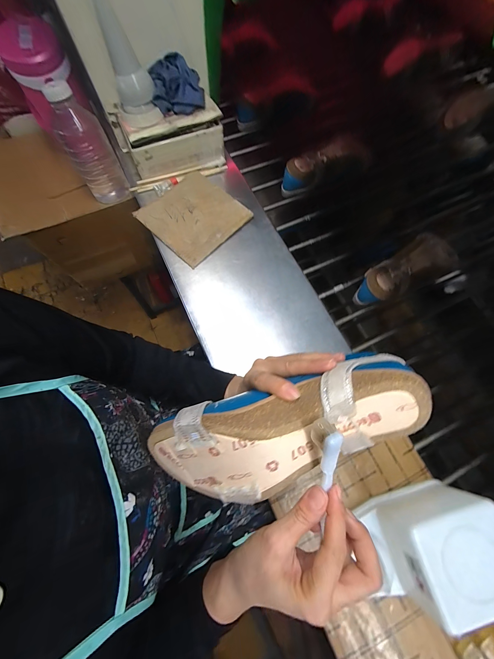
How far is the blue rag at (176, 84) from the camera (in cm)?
50.3
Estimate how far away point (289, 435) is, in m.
0.213
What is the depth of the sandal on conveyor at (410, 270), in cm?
53.7
